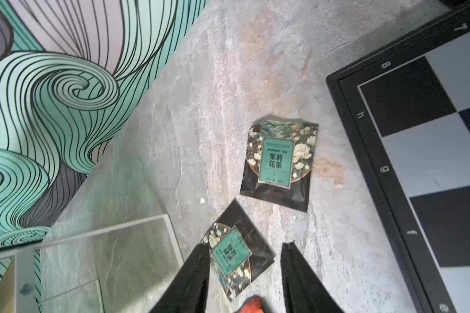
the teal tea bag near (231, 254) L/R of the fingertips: left
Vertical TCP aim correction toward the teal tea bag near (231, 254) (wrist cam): down
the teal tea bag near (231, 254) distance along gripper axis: 86 millimeters
